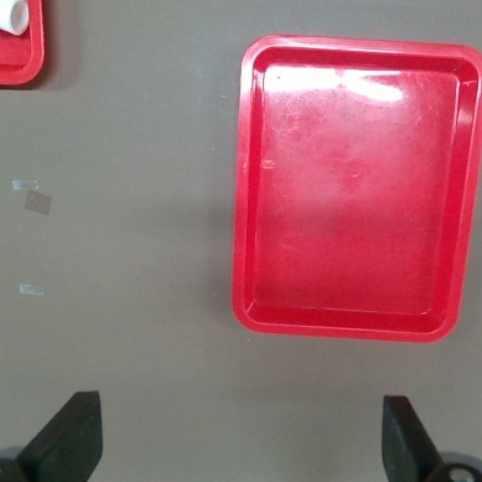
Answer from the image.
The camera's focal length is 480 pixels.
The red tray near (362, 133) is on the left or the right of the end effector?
Right
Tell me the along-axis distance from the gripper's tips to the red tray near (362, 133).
0.394 meters
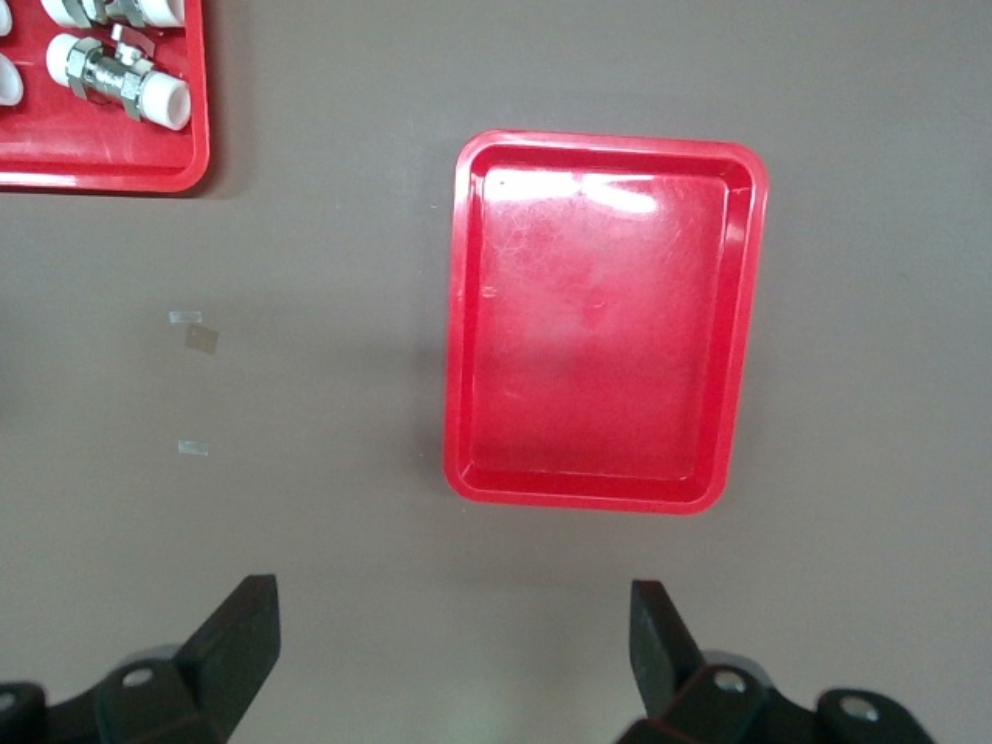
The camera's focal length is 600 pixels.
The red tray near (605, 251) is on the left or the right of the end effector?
Right
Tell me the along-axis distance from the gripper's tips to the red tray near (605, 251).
0.394 meters
